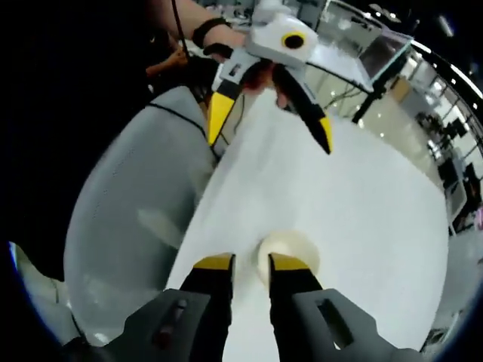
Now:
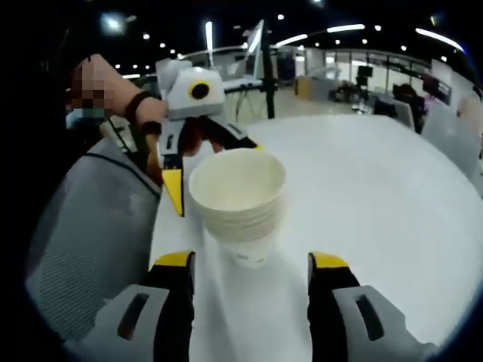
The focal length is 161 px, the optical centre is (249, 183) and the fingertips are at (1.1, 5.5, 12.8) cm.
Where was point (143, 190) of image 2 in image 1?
[205, 150]
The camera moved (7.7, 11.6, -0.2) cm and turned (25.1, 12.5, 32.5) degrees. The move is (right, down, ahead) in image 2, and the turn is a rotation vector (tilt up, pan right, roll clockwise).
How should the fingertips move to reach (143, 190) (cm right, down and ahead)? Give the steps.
In image 1: (205, 150)
Lens distortion: noticeable, but triangulation still works here
Corrected for the turn = (205, 150) rotated by (-25.1, -12.5, -32.5) degrees = (171, 263)
Disparity in y = 263 - 190 = 73 px
Pixels from centre = 263 - 183 = 80 px
Depth = (focal length × move down - pixels from centre × move ahead) / disparity = (161 × 11.6 - 80 × (-0.2)) / 73 = (1867.6 - (-16)) / 73 = 1883.6 / 73 = 25.8 cm
Right of the camera ≈ -20.2 cm
Down from the camera ≈ 1.2 cm
From the fingertips = (right, down, depth) - fingertips = (-20.2, 1.2, 25.8) - (1.1, 5.5, 12.8) = (-21.3, -4.3, 13.0) cm
Between the fingers? no
